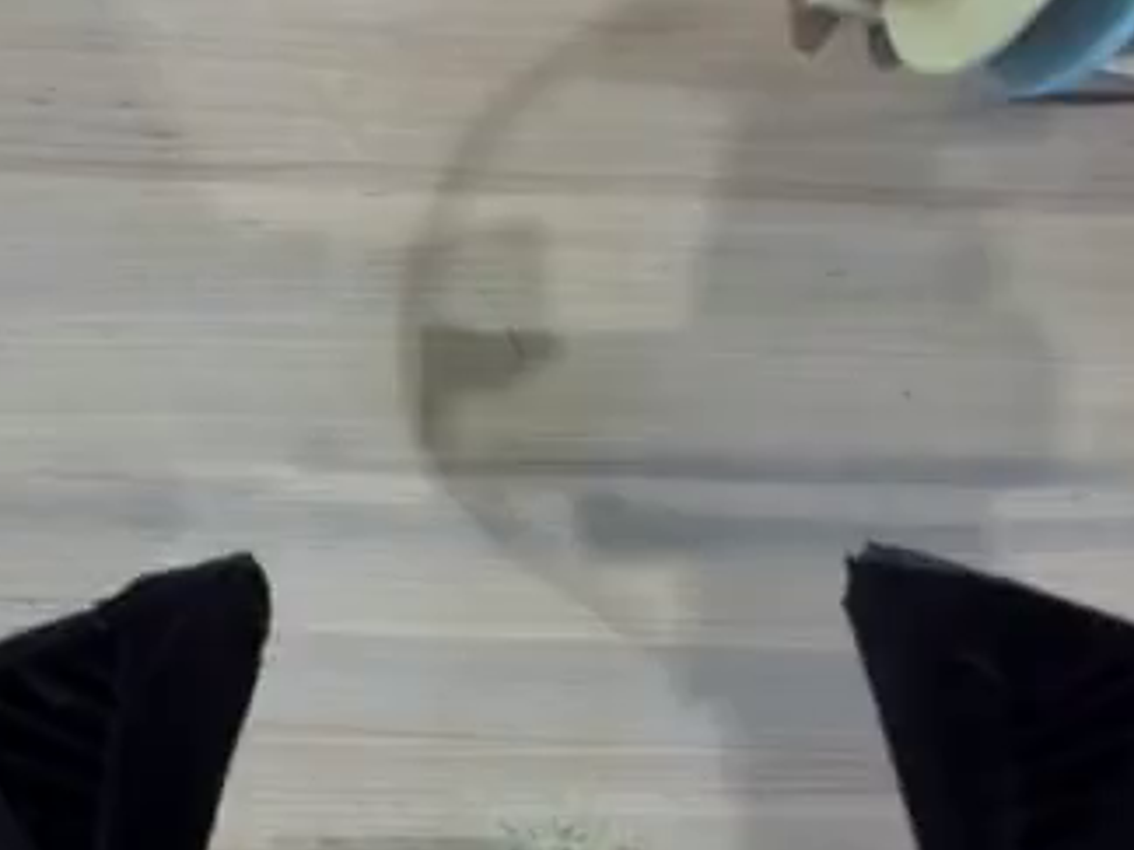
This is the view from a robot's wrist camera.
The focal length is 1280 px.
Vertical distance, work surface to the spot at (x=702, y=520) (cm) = 0.0
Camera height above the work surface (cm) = 39.9
